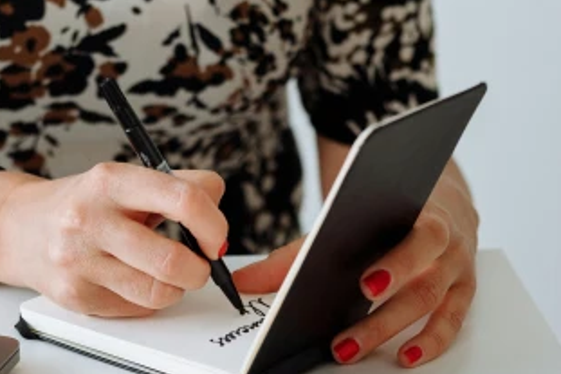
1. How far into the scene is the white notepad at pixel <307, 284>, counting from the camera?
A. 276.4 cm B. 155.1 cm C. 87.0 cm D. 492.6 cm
C
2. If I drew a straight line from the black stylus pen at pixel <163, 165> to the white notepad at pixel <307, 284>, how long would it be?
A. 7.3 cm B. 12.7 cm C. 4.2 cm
B
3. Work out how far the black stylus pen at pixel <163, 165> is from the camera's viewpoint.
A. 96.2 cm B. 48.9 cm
A
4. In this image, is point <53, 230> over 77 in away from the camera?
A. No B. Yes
A
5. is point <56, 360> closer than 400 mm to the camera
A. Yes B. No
B
